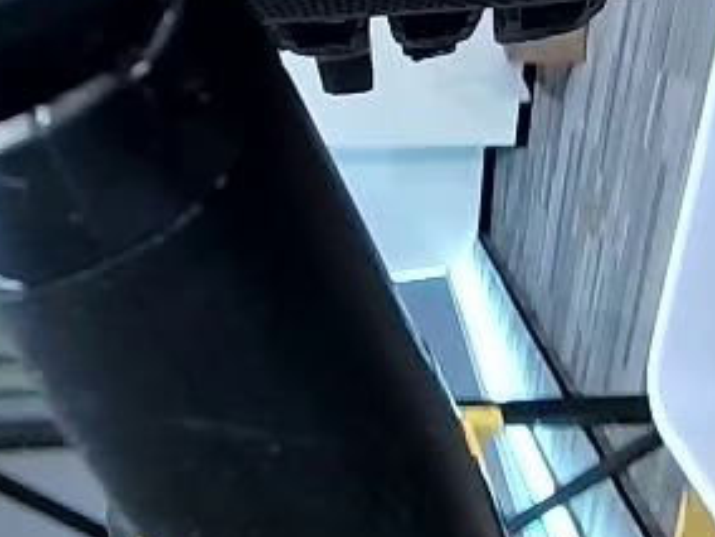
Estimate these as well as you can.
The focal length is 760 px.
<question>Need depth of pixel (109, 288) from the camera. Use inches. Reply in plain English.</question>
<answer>2.3 in or so.</answer>
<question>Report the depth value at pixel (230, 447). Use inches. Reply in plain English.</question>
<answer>It's 2.5 in away.</answer>
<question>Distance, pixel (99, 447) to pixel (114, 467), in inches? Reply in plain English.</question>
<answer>approx 0.1 in</answer>
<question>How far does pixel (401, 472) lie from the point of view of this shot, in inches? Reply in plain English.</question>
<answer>Roughly 2.8 in from the viewpoint.</answer>
